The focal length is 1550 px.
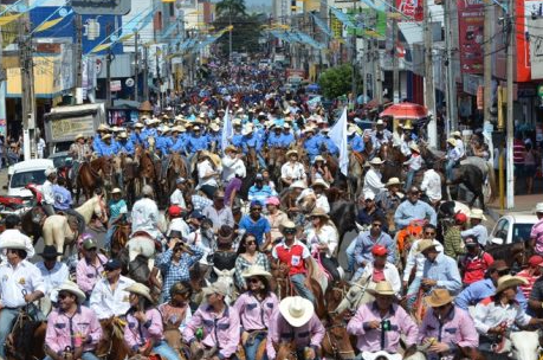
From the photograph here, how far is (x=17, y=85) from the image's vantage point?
67.9 metres

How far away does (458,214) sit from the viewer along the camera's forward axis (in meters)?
23.6

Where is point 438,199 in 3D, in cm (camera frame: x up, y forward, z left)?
(-37, 2965, -318)

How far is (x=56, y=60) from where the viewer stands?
69747 mm

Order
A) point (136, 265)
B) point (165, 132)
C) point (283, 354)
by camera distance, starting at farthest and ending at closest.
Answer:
point (165, 132)
point (136, 265)
point (283, 354)

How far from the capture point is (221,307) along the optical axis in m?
14.9

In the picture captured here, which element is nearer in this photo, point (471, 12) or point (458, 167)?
point (458, 167)

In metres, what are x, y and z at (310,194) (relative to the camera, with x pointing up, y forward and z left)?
(-0.25, 26.48, -0.66)

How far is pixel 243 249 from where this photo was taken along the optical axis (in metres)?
19.4

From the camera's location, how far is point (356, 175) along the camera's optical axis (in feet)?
122

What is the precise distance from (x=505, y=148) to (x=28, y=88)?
19.6 meters

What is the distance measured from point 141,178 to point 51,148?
1918 cm

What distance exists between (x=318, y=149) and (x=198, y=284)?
21.4 meters

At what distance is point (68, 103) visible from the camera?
3038 inches

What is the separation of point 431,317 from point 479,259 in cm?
561

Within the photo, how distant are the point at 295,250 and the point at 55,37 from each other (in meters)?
60.2

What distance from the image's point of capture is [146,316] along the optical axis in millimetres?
14995

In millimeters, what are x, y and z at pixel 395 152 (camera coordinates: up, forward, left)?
(700, 39181, -3127)

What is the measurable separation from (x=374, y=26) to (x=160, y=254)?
58102 millimetres

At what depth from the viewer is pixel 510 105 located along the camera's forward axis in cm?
3939

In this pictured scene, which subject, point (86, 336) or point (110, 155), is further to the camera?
point (110, 155)

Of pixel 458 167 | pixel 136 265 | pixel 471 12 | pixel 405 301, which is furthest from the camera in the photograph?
pixel 471 12

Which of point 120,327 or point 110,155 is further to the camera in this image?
point 110,155
